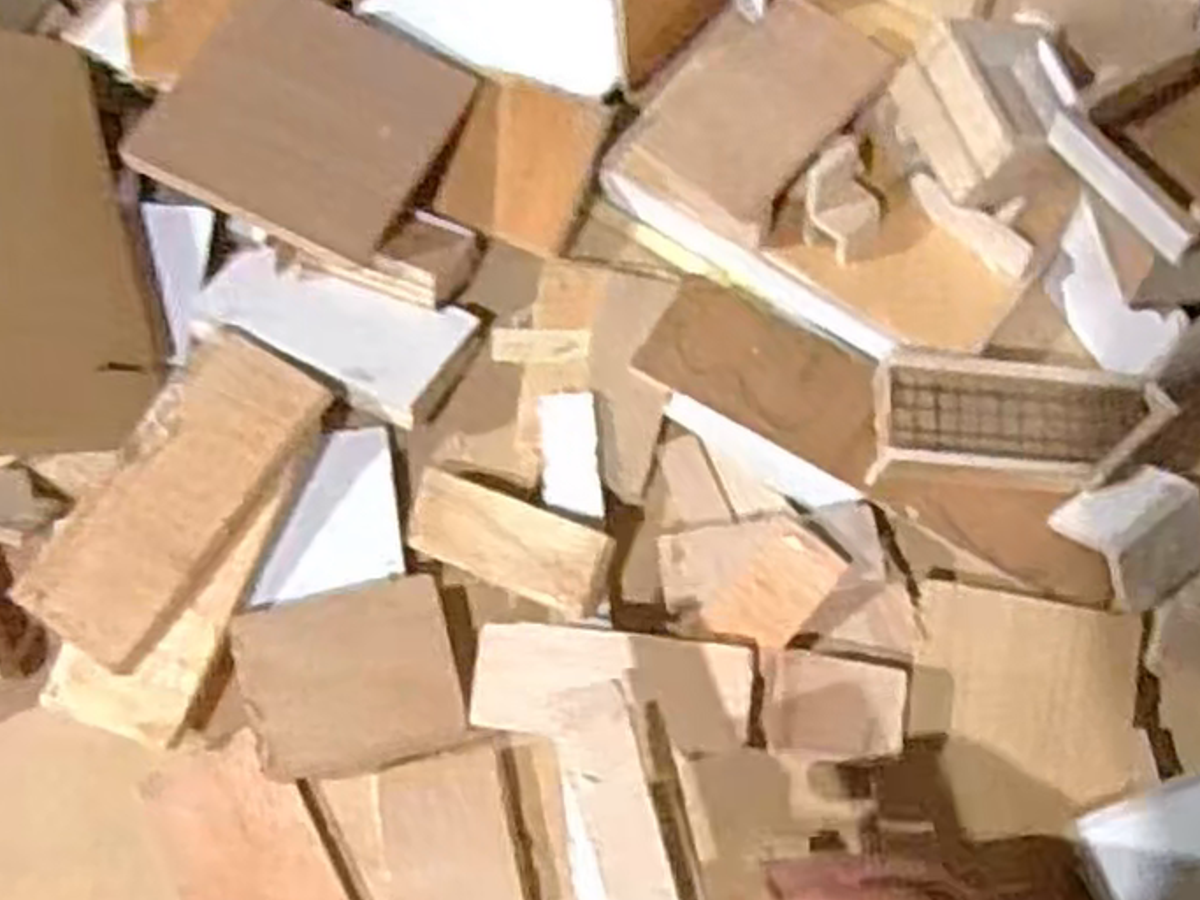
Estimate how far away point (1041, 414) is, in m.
0.453
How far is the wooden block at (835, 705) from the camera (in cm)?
42.8
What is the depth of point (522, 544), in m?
0.451
